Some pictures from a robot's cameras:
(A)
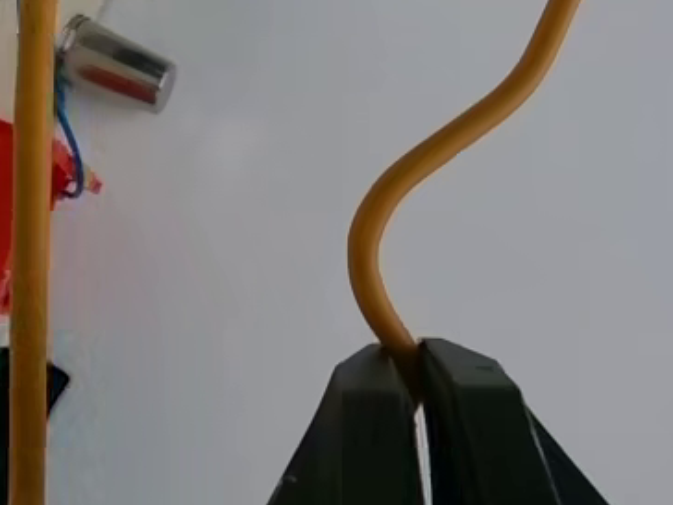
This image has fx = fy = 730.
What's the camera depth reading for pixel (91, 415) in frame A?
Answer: 615 millimeters
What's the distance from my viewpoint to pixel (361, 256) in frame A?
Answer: 100 millimeters
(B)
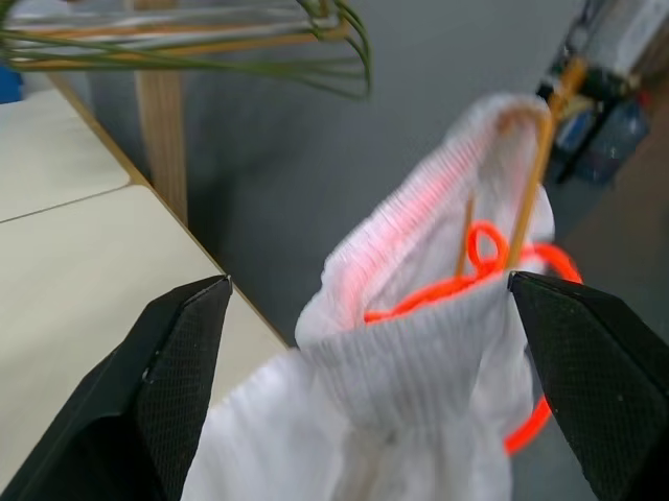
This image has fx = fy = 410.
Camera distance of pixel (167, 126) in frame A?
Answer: 650 millimeters
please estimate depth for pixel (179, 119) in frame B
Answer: 499 millimeters
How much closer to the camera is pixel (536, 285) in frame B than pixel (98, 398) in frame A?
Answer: 524 millimeters
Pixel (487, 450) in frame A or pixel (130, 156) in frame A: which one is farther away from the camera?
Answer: pixel (130, 156) in frame A
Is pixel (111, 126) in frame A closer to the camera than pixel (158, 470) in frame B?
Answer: no
